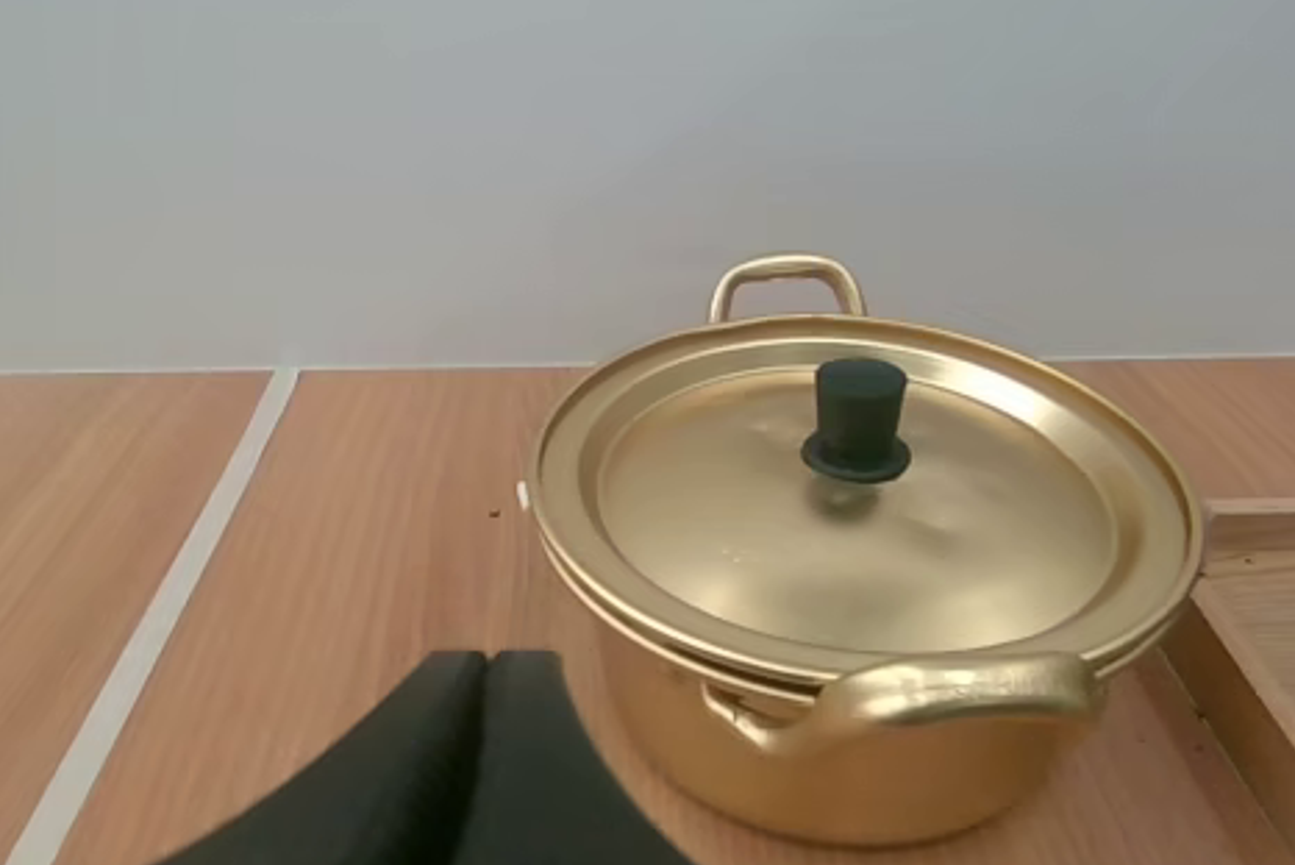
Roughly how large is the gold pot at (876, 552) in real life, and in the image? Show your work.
Real size ≈ 16.1 cm
Opposite edges: (614, 361), (1070, 739)
Size in pixels = √((1070 − 614)² + (739 − 361)²) = 592 px
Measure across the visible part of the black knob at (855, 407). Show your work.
Real size ≈ 3.1 cm
Opposite edges: (855, 360), (855, 482)
Size in pixels = 482 − 360 = 122 px
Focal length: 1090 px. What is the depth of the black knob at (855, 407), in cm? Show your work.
Distance = focal length × real size ÷ size in pixels = 1090 × 3.1 ÷ 122 = 27.7 cm
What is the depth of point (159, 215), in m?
0.46
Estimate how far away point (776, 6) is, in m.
0.42
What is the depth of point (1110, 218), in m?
0.46
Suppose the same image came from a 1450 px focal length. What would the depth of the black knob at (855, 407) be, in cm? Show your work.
Distance = focal length × real size ÷ size in pixels = 1450 × 3.1 ÷ 122 = 36.8 cm
